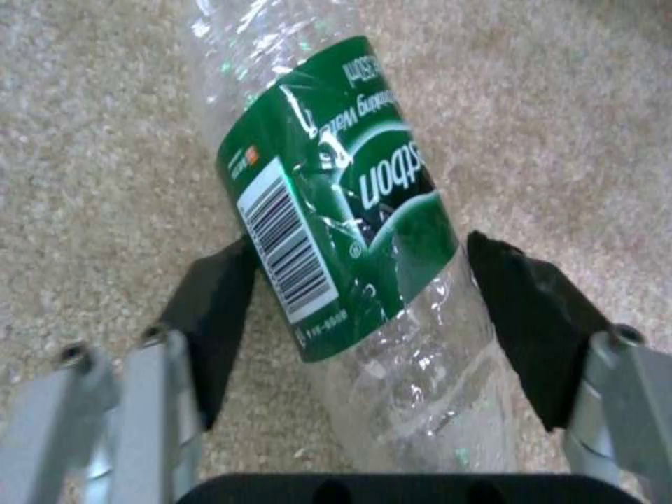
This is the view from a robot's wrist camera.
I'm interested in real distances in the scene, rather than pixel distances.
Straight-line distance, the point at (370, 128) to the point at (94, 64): 4.4in.
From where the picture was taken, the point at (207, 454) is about 5.0in away.
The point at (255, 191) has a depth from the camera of 4.1in.
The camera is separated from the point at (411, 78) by 6.8in.
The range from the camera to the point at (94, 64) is 5.2in.
